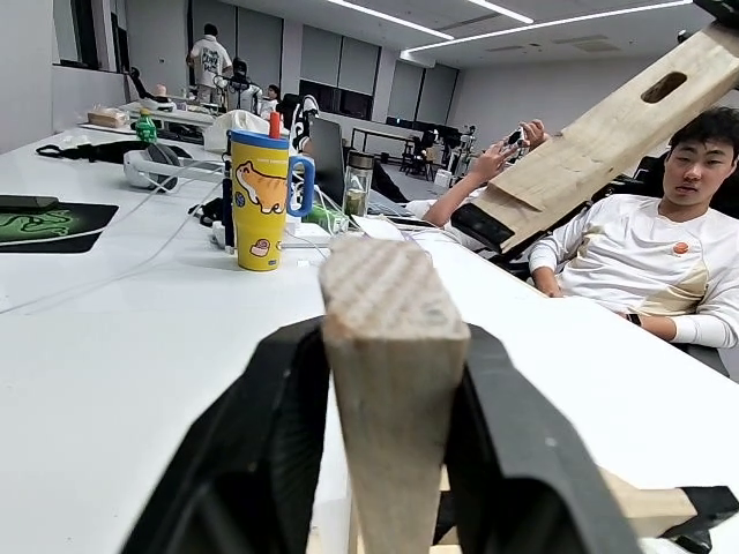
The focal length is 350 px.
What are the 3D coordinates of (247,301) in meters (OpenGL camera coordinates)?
(-0.183, 0.001, -0.493)

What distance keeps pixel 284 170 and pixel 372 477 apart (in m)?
0.531

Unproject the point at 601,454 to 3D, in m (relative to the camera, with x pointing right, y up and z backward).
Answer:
(0.223, -0.151, -0.350)

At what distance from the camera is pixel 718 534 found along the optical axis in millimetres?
279

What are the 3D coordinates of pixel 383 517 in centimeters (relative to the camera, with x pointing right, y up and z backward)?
(0.2, -5.7, -9.2)

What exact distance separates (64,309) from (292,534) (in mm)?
486

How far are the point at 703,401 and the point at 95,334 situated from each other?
752mm

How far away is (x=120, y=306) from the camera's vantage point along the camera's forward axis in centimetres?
43.0

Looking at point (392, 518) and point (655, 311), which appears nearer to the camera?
point (392, 518)

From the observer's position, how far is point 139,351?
36.3 cm

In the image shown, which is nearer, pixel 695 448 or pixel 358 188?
pixel 695 448

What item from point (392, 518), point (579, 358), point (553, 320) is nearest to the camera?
point (392, 518)

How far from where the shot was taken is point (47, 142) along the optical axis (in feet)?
3.673

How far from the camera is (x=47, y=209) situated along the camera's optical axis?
2.160 feet

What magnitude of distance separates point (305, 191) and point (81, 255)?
353 millimetres

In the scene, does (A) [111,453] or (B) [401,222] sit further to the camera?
(B) [401,222]

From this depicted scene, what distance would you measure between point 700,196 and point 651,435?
0.987 m

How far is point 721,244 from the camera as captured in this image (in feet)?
3.219

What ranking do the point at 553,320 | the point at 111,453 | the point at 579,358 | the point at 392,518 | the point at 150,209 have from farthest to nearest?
1. the point at 150,209
2. the point at 553,320
3. the point at 579,358
4. the point at 111,453
5. the point at 392,518

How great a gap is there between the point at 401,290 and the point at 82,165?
130.2cm

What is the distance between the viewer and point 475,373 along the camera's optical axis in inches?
2.60

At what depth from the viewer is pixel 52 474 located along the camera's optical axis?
23.8cm

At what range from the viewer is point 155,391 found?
0.320 meters
